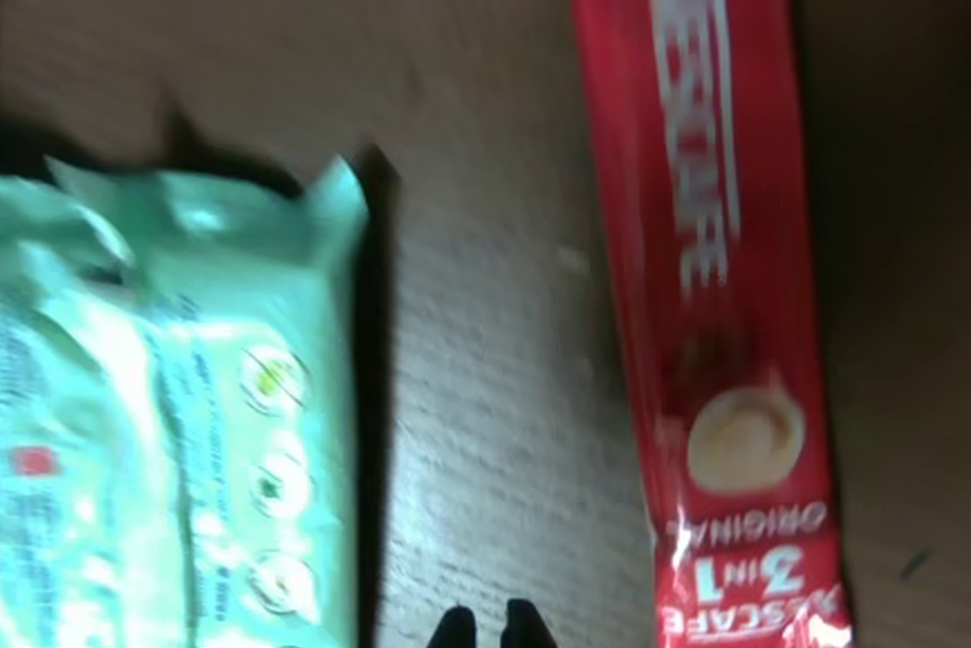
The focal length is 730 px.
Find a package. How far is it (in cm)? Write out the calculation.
Location: (689, 75)
Opposite edges: (626, 354), (814, 336)
Span in the image = √((814 - 626)² + (354 - 336)²) = 189 px
Real span ≈ 2.9 cm
Distance from the camera = focal length · real span / span in the image = 730 · 2.9 / 189 = 11.2 cm
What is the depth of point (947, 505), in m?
0.122
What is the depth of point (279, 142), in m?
0.123
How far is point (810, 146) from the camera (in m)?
0.110
